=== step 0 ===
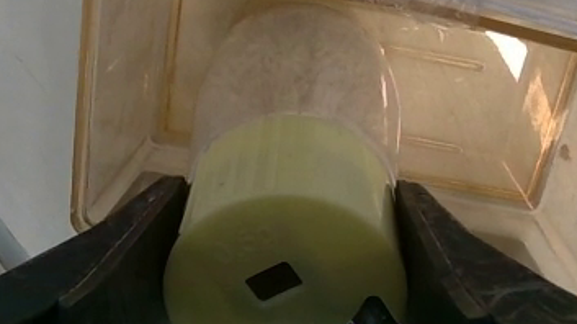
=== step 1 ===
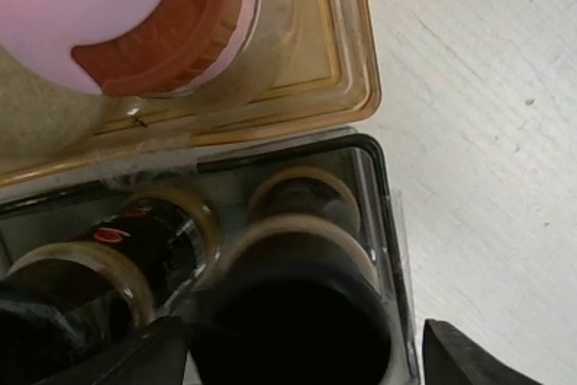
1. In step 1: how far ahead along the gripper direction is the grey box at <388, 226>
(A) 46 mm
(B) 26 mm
(B)
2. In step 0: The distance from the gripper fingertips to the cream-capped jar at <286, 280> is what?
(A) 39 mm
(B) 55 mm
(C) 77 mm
(A)
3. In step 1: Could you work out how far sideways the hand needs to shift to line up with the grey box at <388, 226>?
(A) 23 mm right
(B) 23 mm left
(A)
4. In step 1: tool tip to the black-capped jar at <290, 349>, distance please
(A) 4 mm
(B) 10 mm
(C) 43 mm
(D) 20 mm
(C)
